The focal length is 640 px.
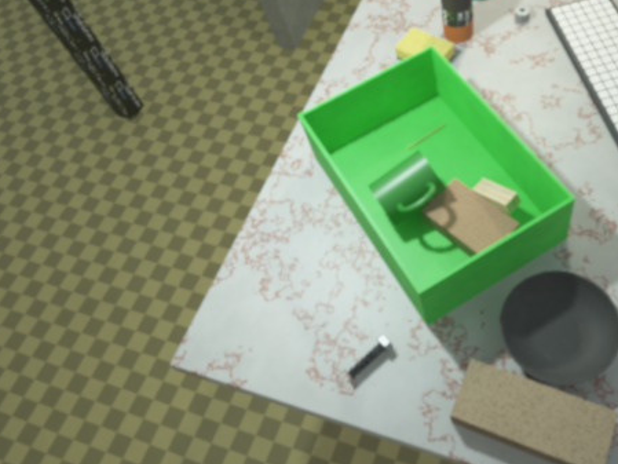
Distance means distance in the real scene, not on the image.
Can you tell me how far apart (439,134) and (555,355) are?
438 mm

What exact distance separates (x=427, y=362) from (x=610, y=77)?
0.605 m

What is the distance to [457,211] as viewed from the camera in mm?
978

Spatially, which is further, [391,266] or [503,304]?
[391,266]

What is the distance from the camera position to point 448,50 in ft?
3.806

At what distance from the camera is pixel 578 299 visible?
34.85 inches

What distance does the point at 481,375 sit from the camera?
845 millimetres

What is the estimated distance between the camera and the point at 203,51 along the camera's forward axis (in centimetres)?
273.3

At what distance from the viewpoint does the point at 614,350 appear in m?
0.817

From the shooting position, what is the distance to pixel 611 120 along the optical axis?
101.7cm

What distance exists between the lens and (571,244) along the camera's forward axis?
0.942 m

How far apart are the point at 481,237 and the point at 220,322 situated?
42.4cm

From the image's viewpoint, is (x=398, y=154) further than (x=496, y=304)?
Yes

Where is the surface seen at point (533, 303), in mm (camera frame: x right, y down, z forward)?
(329, 106, 903)

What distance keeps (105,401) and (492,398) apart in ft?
4.931

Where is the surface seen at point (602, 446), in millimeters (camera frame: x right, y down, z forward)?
(365, 269, 761)

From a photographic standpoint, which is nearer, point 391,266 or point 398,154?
point 391,266
